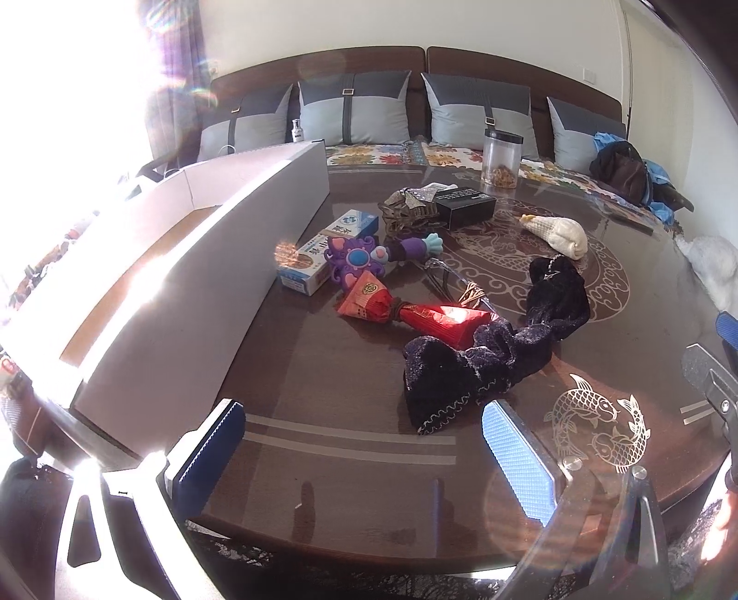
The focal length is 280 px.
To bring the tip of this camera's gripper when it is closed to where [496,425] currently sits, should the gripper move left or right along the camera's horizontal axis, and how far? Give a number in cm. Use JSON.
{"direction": "right", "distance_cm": 5.3}

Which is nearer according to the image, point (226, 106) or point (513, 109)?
point (513, 109)

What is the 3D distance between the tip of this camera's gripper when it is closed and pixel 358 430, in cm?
5.3

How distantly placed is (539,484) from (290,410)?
0.158 meters

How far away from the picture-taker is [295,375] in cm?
20.3

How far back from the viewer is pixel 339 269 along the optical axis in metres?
0.259

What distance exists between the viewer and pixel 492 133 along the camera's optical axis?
1.426 ft

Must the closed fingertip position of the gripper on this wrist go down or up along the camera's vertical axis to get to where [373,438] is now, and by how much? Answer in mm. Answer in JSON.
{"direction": "down", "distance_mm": 39}

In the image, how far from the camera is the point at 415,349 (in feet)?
0.498

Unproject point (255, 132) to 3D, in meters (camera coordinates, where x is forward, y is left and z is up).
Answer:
(1.167, 0.546, 0.973)

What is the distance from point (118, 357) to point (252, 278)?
0.151m

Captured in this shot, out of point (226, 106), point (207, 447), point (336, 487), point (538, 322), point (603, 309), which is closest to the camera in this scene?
point (207, 447)

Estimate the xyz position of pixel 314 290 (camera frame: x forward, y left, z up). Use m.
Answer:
(0.266, 0.044, 0.028)

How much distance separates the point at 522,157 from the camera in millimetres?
1046

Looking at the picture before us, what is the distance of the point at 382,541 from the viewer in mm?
119

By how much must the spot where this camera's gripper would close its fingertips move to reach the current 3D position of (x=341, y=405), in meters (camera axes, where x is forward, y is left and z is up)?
(0.053, 0.013, -0.022)

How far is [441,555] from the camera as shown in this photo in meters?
0.109

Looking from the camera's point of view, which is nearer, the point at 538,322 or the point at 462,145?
the point at 538,322

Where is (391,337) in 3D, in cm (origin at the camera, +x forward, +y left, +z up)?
(22.5, -2.4, -1.4)

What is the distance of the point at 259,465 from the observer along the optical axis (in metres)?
0.154

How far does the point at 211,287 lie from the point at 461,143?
4.373 feet

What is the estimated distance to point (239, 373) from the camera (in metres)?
0.207

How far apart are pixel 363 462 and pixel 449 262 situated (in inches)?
8.87

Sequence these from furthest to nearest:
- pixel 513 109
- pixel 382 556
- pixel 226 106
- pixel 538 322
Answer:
1. pixel 226 106
2. pixel 513 109
3. pixel 538 322
4. pixel 382 556

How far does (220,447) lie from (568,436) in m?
0.208

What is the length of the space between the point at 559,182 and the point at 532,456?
3.837 feet

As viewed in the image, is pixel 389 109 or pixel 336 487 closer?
pixel 336 487
